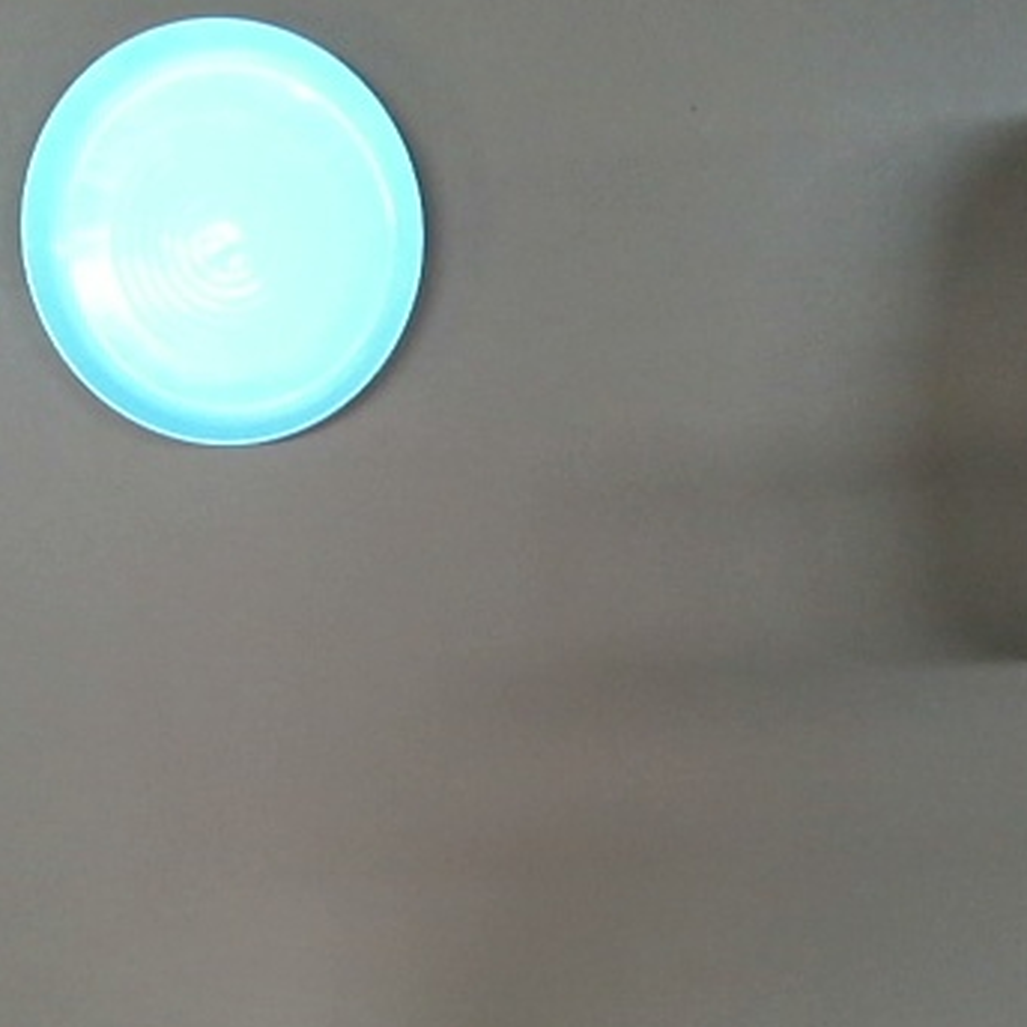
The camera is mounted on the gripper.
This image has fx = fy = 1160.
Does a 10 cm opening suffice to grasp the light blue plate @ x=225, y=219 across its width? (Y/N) N
